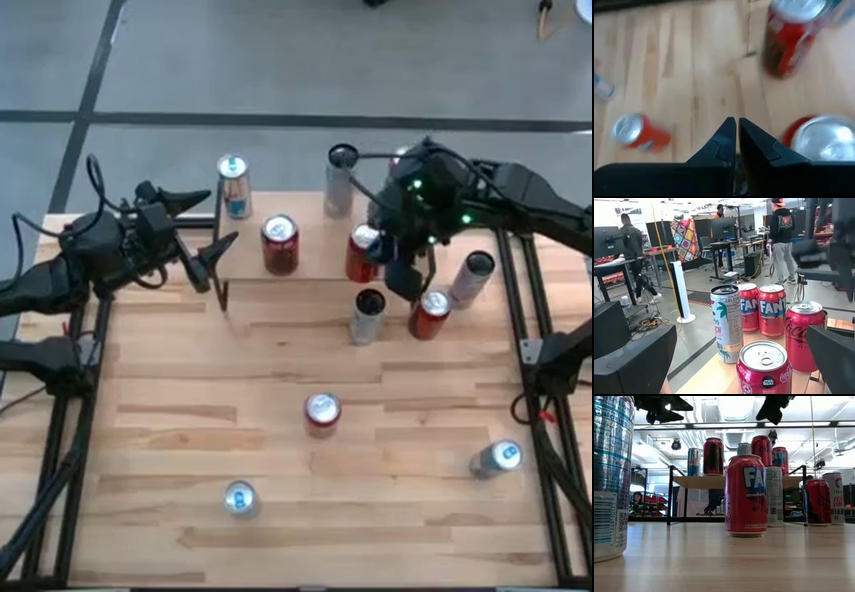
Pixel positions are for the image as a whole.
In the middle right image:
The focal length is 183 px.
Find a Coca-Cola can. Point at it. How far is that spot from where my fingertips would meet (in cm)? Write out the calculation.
Where the fingertips would meet: at (742, 333), depth ≈ 11.0 cm
Coca-Cola can: at (763, 372), depth ≈ 19.2 cm
Ahead = object depth - fingertip depth = 19.2 - 11.0 = 8.2 cm
Right of the fingertips ≈ 3.0 cm
Down from the fingertips ≈ 5.6 cm
Distance = √(ahead² + right² + down²) = √(8.2² + 3.0² + 5.6²) = 10.4 cm
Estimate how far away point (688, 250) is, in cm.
570.0
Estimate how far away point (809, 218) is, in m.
0.98
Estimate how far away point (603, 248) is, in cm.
265.0
